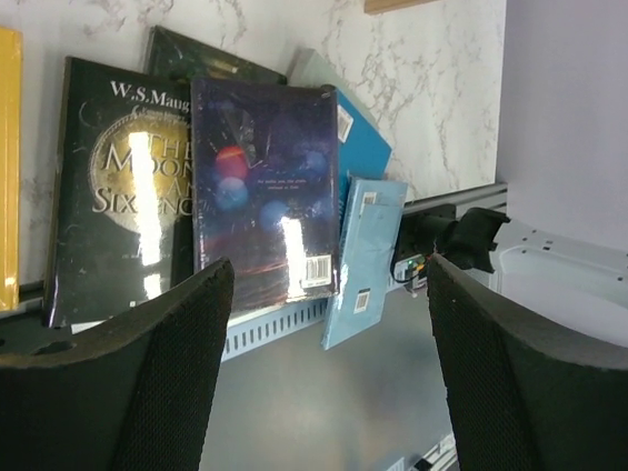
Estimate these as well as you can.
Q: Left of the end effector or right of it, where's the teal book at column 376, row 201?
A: right
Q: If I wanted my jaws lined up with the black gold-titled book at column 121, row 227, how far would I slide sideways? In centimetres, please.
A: left 18
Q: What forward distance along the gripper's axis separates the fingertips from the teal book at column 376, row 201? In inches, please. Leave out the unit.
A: 11
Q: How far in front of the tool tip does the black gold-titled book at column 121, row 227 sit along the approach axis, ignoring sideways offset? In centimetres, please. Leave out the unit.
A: 15
